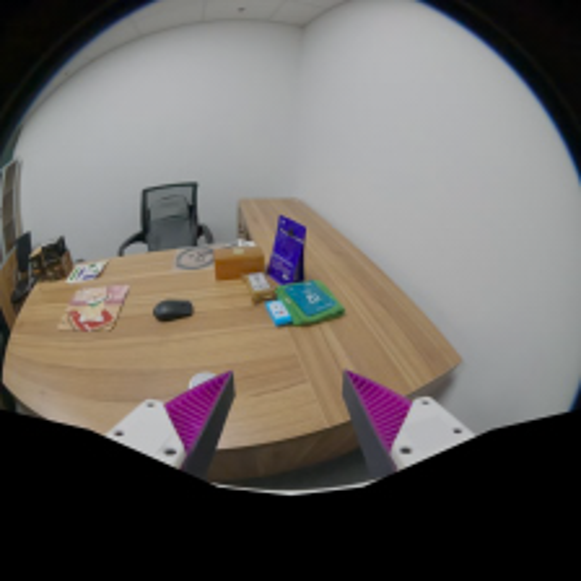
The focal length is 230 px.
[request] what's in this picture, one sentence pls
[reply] A two-fingered gripper faces a wooden office desk holding various small items, with an office chair behind it and plain white walls around.
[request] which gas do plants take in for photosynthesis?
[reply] Carbon dioxide
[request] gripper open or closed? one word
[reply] Open
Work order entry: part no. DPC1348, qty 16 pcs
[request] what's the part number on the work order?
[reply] DPC1348
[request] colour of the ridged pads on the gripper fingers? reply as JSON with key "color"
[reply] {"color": "magenta"}
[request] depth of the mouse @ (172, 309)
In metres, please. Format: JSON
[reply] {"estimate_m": 0.516}
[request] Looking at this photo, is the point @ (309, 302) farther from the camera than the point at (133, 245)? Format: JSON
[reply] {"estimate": false}
